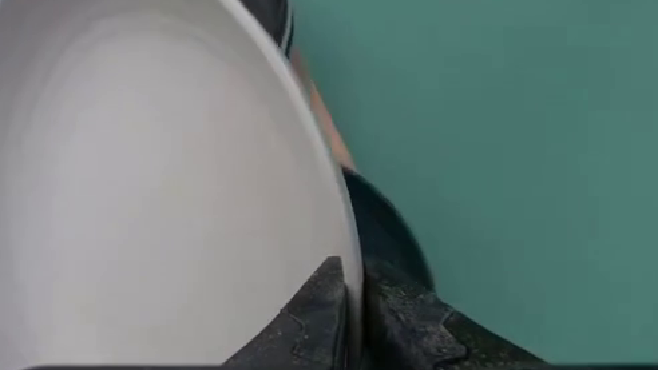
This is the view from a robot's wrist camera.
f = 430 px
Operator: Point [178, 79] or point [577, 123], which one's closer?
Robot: Point [178, 79].
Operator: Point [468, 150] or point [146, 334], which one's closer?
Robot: Point [146, 334].
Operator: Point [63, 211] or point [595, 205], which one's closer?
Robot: Point [63, 211].
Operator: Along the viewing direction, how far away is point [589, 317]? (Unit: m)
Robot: 0.251 meters.
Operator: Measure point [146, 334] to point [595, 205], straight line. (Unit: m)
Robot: 0.267 meters.
